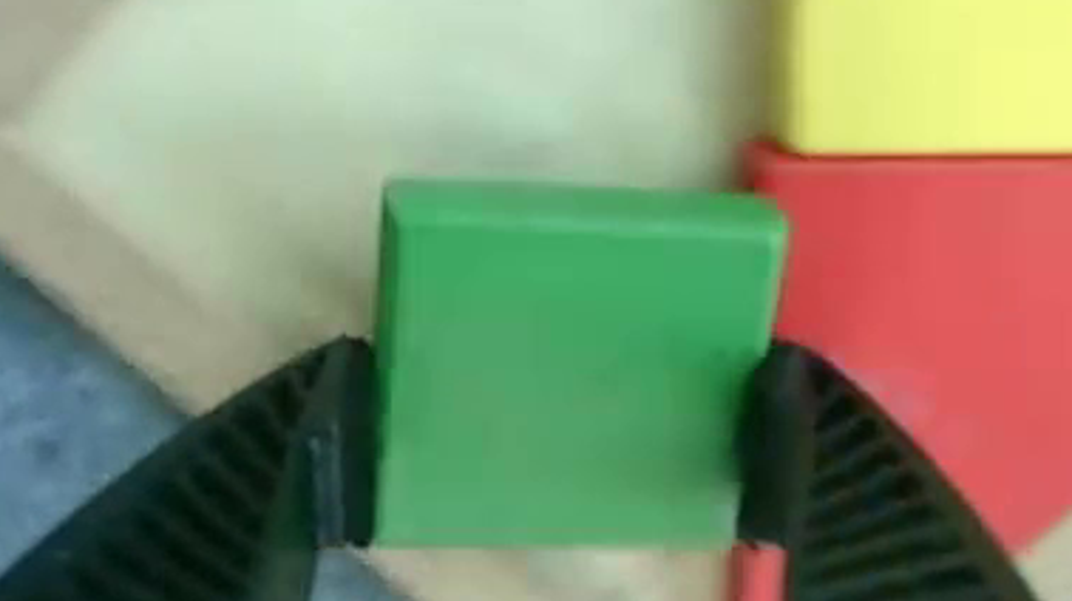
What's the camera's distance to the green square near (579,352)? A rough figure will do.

Approximately 11 centimetres.

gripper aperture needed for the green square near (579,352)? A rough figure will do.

Approximately 3 centimetres.

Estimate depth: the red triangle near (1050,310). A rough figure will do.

Approximately 12 centimetres.

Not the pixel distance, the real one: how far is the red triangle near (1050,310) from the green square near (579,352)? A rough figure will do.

Approximately 5 centimetres.

